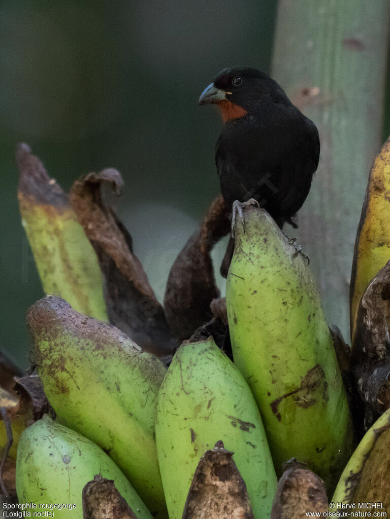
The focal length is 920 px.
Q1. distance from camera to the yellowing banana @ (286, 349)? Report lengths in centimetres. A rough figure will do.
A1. 33 cm.

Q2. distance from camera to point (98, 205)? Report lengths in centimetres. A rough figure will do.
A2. 44 cm.

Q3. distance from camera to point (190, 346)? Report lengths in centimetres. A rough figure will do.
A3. 33 cm.

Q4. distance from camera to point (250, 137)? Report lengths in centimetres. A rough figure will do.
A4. 49 cm.

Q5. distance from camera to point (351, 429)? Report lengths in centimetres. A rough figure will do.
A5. 34 cm.

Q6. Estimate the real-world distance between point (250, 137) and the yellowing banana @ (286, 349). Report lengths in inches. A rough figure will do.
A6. 7 in.

